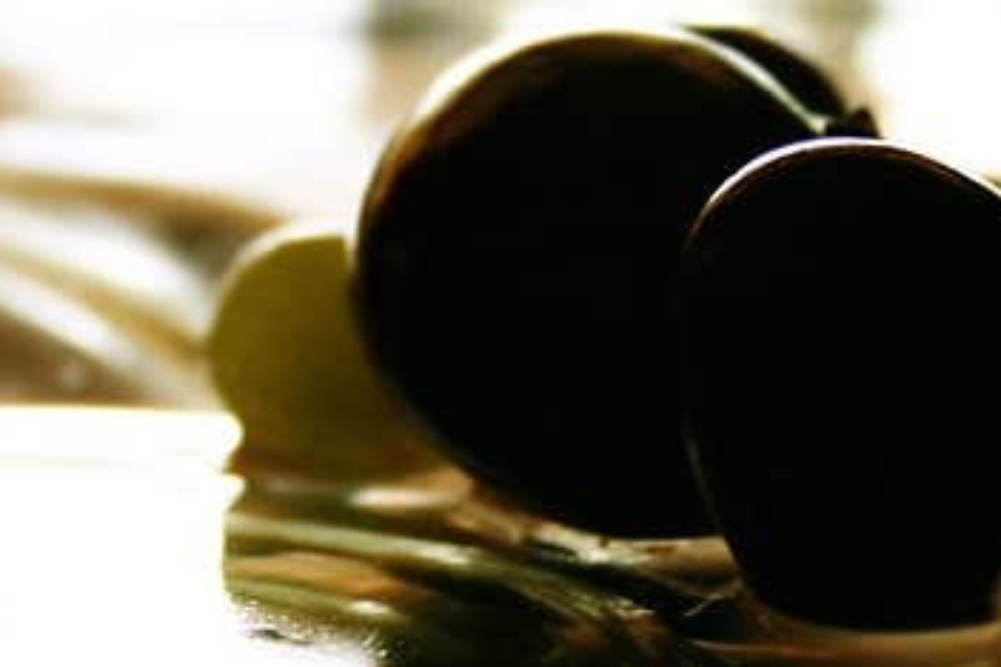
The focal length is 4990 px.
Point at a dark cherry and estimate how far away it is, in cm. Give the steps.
Location: (560, 263)
Edges: (509, 497), (606, 29)
Size in the image = √((606 - 509)² + (497 - 29)²) = 478 px
Physical size ≈ 2.7 cm
Depth = focal length × physical size / size in the image = 4990 × 2.7 / 478 = 28.2 cm
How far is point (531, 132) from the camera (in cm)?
28.1
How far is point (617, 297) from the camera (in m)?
0.280
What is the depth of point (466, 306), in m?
0.282
